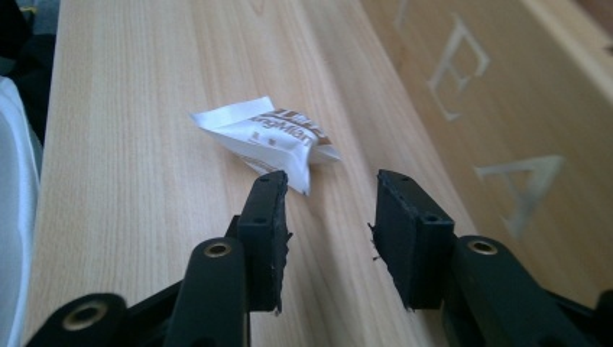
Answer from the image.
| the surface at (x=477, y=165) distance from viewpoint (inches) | 4.9 |
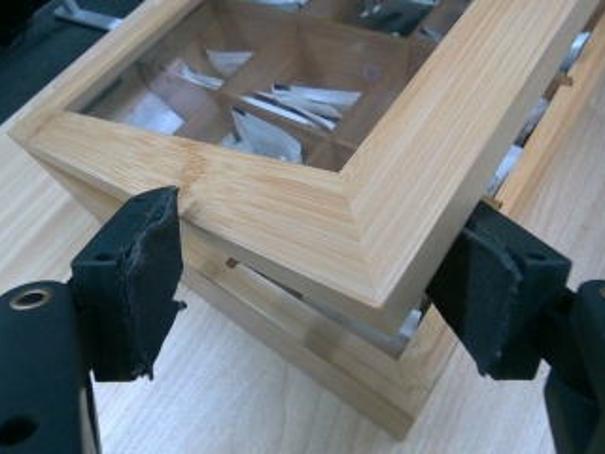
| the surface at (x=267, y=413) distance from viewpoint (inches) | 7.7 |
